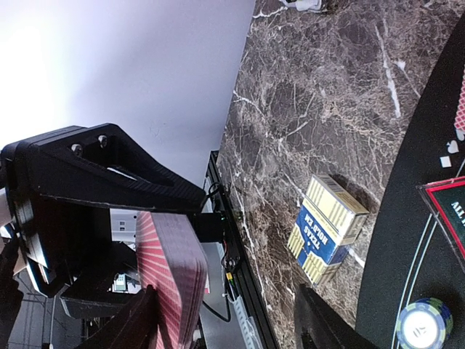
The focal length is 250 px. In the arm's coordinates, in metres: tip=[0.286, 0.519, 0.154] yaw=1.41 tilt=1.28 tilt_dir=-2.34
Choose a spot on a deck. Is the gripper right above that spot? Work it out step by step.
Deck: at (171, 276)
Where the gripper would land: (226, 301)
Error right in the picture ≈ 0.012 m (as if seen from straight overhead; perspective puts the point's pixel left of the landing spot)
Error up in the picture ≈ 0.016 m
Picture right, in the arm's axes = (cos(yaw), sin(yaw)) = (cos(1.41), sin(1.41)) = (0.160, 0.987)
Picture up, in the arm's axes = (-sin(yaw), cos(yaw)) = (-0.987, 0.160)
Move = error right × picture right + error up × picture up = 0.012 × (0.160, 0.987) + 0.016 × (-0.987, 0.160) = (-0.014, 0.014) m
New position = tip + move = (0.286, 0.519) + (-0.014, 0.014) = (0.272, 0.533) m
Length of the move = √((-0.014)² + 0.014²) = 0.01980 m
Lined up (within 0.02 m)? 0.01980 < 0.02, so yes
